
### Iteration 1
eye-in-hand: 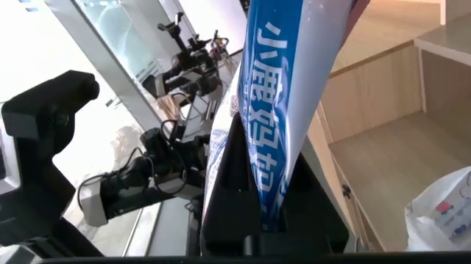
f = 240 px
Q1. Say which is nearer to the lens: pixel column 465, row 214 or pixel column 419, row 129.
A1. pixel column 465, row 214

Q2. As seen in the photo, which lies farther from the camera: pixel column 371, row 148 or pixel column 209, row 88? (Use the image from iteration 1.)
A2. pixel column 209, row 88


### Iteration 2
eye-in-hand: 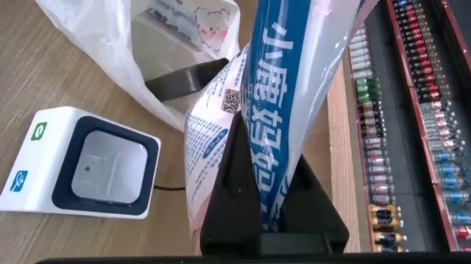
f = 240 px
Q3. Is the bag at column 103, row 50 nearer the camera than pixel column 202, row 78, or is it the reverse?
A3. the bag at column 103, row 50

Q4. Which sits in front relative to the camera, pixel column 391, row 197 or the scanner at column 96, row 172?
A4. the scanner at column 96, row 172

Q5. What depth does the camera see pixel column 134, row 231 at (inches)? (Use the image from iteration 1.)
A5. roughly 90.5 inches

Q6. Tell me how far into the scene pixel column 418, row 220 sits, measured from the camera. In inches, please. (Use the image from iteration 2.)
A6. roughly 70.4 inches

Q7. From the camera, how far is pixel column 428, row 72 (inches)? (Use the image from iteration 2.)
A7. roughly 85.1 inches

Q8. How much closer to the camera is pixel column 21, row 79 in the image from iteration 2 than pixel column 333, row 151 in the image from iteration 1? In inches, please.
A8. 23.8 inches

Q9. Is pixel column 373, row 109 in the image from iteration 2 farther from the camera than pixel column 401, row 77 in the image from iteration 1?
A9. yes

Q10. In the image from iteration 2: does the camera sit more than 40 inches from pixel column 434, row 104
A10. yes

